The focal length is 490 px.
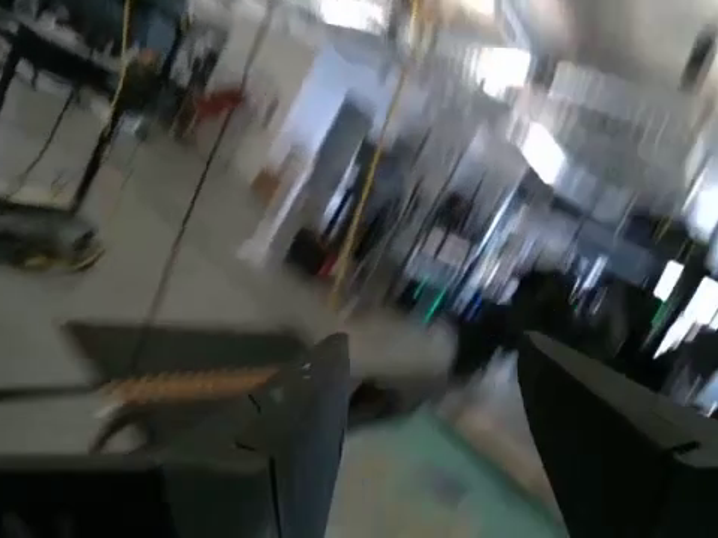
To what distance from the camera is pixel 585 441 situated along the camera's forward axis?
7.5 centimetres

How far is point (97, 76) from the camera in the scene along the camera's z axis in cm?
240.8

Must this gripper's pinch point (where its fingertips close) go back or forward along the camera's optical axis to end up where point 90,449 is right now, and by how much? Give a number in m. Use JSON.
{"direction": "forward", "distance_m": 1.414}

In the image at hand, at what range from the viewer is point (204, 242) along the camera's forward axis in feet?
12.66

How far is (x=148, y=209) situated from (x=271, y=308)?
1.39m

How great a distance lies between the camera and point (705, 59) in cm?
318.5

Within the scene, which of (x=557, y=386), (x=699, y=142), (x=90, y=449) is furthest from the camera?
(x=699, y=142)

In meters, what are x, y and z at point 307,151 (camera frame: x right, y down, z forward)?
(-0.459, -1.061, 4.429)

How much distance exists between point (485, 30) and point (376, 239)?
2103mm

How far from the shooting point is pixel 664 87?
3.68m

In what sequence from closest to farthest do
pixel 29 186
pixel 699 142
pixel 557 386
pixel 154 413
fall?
1. pixel 557 386
2. pixel 154 413
3. pixel 29 186
4. pixel 699 142

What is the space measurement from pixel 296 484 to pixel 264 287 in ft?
11.89

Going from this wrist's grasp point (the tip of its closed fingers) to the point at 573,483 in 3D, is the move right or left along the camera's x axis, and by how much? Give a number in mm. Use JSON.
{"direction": "right", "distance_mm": 19}

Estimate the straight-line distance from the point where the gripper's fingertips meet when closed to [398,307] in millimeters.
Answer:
4565

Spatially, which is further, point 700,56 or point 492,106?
point 492,106

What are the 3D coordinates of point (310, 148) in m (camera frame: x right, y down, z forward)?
(-0.432, -1.088, 4.425)

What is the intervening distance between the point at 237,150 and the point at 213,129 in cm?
27.5

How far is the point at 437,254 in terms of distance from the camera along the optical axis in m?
4.54

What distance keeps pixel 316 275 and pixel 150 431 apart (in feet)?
9.36

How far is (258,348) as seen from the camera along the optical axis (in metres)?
2.69

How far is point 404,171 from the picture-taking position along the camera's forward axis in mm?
4485

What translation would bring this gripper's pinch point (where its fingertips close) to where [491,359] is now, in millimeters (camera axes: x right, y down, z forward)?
(105, 63, 331)

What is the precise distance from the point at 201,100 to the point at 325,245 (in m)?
1.71

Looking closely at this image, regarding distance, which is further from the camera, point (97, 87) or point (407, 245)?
point (407, 245)

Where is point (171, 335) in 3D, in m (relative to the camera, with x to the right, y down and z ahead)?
(-0.895, 0.319, 2.373)

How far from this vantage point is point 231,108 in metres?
4.43

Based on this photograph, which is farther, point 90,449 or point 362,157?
point 362,157
